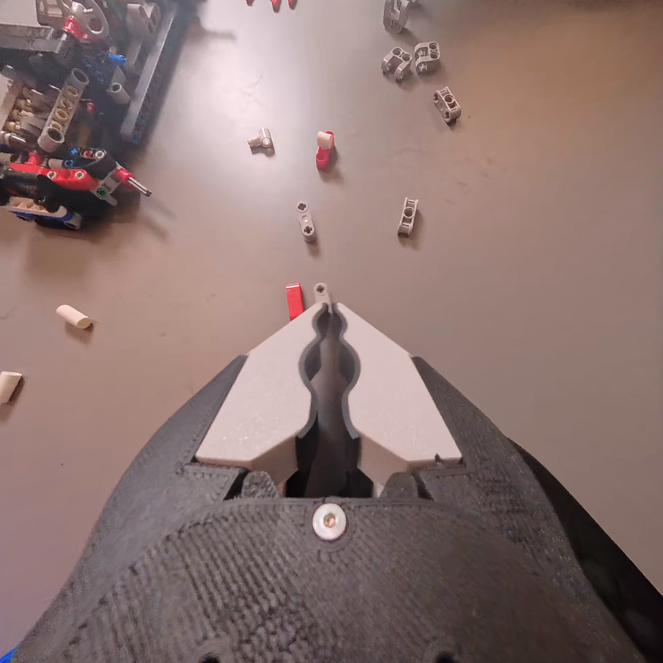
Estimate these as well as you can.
(1) Based on this photo, what's the distance between the spot at [232, 636] and the spot at [407, 460] (cm)? Just the number.
Solution: 4.3
(2) how far away is the spot at [179, 240] from the camera in this shot
Use cm. Just the number.
Solution: 17.6
(3) I'm trying to figure out if the spot at [10, 130] or the spot at [170, 82] is closer to the camera. Which?
Solution: spot at [10, 130]
(4) How much distance separates the camera from the spot at [232, 636] (cm)? Just the number.
Solution: 3.8
(5) Find the depth of the spot at [440, 274]. Use cm. Just the number.
Solution: 16.5
(6) how far away is the spot at [464, 570] from the camera in this shot
Use cm. Just the number.
Solution: 4.5
